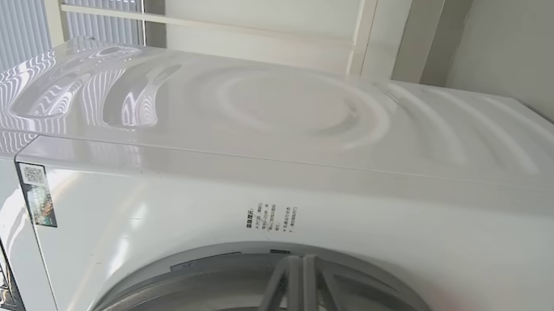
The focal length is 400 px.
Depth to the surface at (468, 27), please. Depth: 107.8cm.
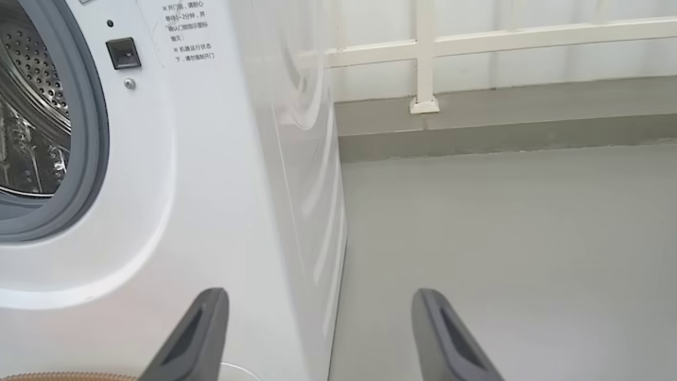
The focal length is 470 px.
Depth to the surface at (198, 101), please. Depth: 36.3cm.
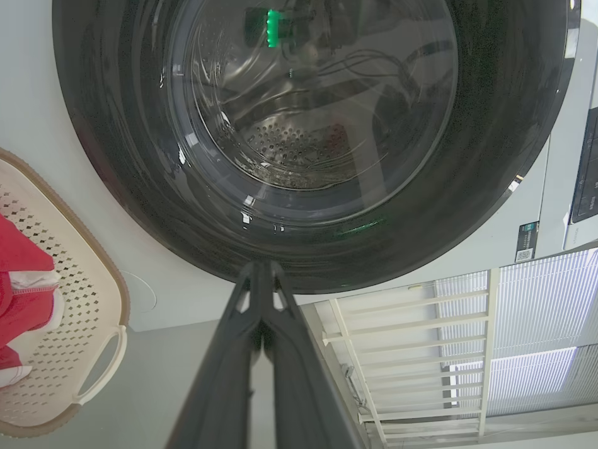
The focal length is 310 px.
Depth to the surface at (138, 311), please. Depth: 52.3cm.
